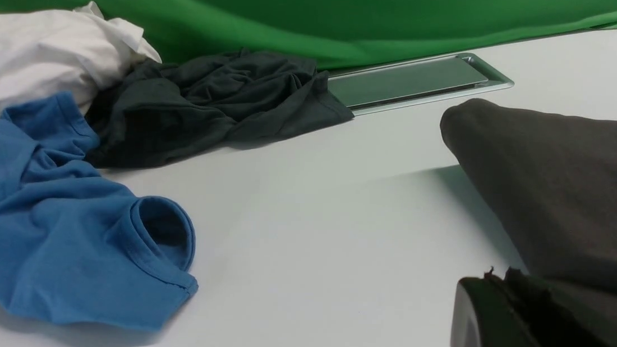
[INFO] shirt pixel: (562, 191)
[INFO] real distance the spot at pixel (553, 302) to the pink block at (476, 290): pink block not visible
